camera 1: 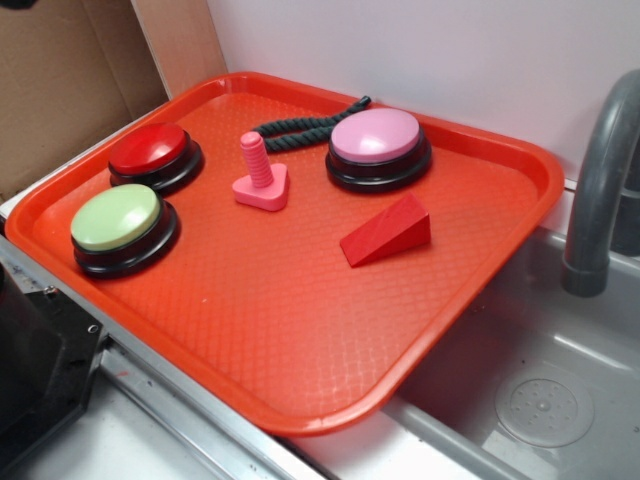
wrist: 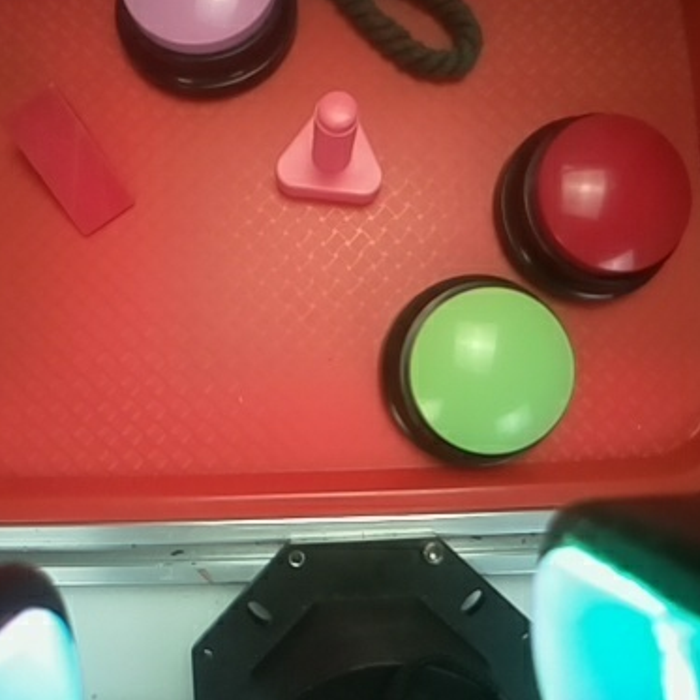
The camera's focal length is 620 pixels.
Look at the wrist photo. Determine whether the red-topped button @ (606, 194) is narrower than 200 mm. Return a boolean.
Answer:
true
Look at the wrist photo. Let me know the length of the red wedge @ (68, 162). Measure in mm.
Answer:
Maybe 66 mm.
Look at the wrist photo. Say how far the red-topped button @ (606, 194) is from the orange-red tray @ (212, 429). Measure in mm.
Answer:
I'd say 205 mm.
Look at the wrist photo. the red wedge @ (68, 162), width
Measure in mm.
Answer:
Looks like 32 mm.
